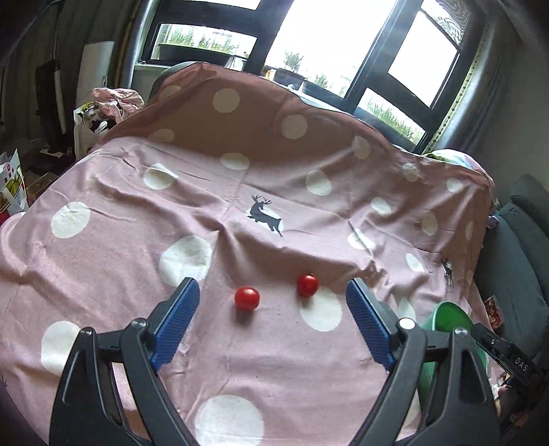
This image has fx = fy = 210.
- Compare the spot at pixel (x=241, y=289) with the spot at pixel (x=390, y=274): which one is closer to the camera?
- the spot at pixel (x=241, y=289)
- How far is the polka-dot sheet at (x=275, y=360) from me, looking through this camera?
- 190mm
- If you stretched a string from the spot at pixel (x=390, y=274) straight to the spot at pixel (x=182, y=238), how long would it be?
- 361mm
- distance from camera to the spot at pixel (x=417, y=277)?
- 368mm
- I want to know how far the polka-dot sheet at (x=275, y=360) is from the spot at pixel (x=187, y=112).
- 538mm
